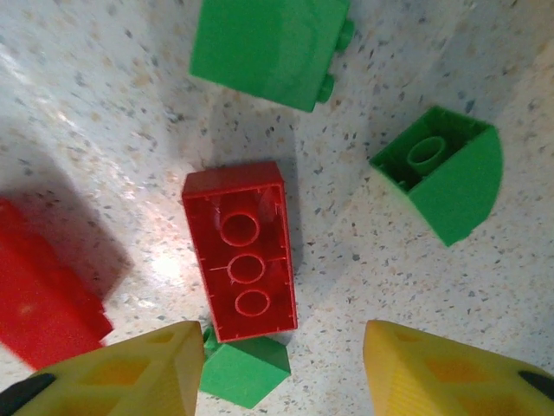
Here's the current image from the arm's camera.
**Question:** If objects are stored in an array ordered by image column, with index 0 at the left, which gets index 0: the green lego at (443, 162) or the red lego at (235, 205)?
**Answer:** the red lego

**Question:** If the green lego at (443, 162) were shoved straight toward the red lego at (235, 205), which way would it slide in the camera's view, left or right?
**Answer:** left

